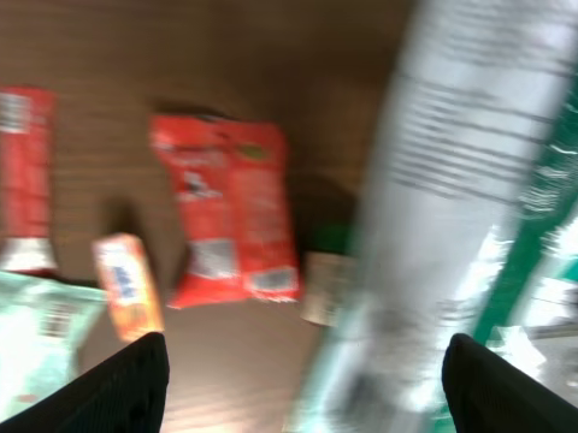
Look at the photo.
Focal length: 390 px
- If the red pouch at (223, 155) were knocked directly away from the package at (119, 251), would it slide toward the right or left edge of the picture?
Options: right | left
- right
- If a horizontal line swept down the image from its top edge, which would it touch first, the red pouch or the package?
Options: the package | the red pouch
- the red pouch
- Seen from behind a backlit sign showing this photo, does the red pouch appear to the left or right of the package?
Options: right | left
- left
